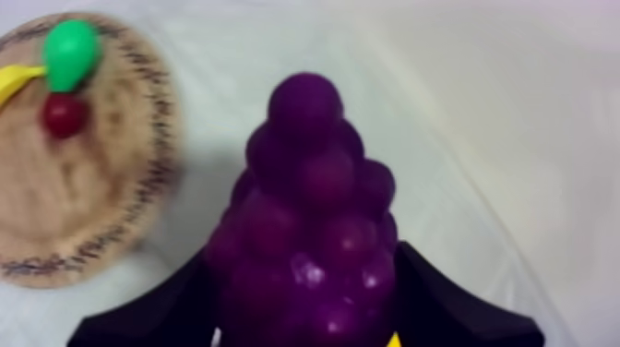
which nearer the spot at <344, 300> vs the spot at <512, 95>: the spot at <344, 300>
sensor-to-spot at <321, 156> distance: 0.096 metres
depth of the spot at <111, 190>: 0.307 metres
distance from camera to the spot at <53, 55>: 0.258 metres
